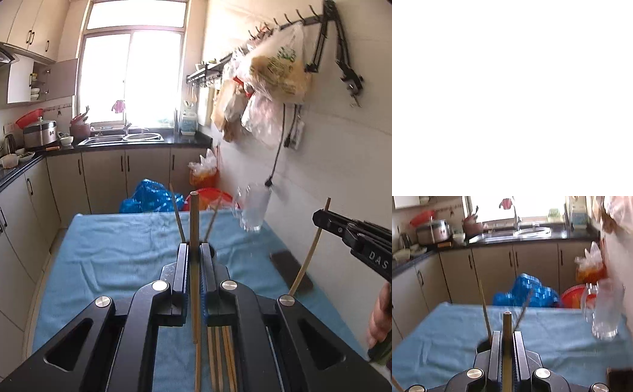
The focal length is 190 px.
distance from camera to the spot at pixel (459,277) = 1.7 m
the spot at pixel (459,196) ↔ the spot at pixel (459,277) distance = 1.0 m
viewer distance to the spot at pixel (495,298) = 1.0 m
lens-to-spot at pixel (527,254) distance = 1.5 m
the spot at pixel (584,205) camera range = 1.5 m
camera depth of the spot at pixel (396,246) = 1.7 m
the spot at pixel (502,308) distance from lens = 0.7 m
